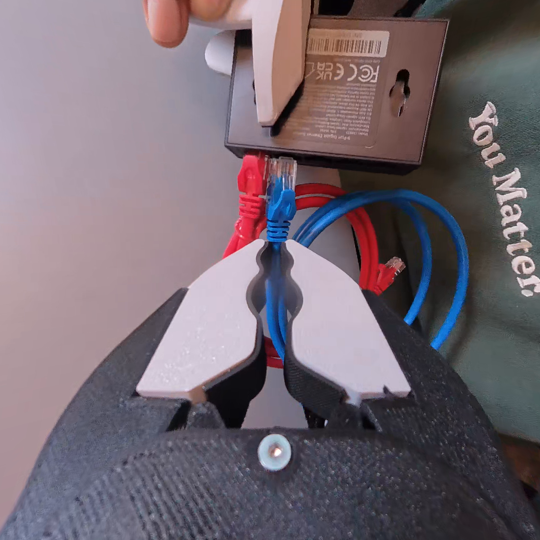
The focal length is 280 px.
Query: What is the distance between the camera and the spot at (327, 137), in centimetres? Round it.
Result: About 11 centimetres
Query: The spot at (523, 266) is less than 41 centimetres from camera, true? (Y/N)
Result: Y
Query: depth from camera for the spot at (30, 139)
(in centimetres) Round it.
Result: About 17 centimetres
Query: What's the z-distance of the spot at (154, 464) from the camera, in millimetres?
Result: About 49 millimetres
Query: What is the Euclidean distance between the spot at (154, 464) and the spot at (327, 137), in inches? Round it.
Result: About 5 inches
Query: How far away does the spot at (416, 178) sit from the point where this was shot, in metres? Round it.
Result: About 0.23 metres
